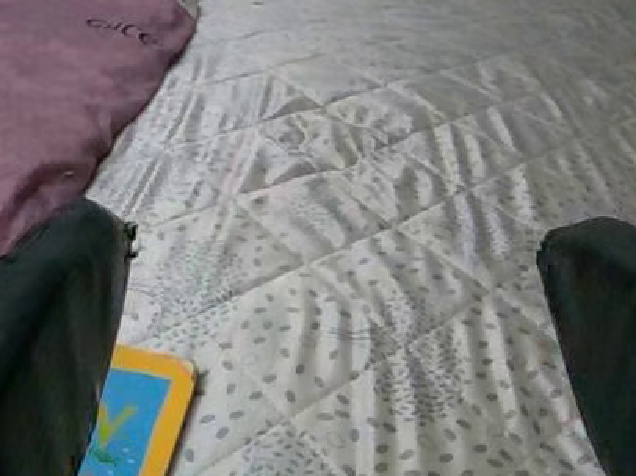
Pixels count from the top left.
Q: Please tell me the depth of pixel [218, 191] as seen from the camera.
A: Looks like 52.1 centimetres.
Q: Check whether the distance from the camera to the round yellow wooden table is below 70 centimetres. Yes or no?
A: I can't find the round yellow wooden table in this picture.
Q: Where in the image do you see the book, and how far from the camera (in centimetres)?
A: [116, 465], 32.1 centimetres
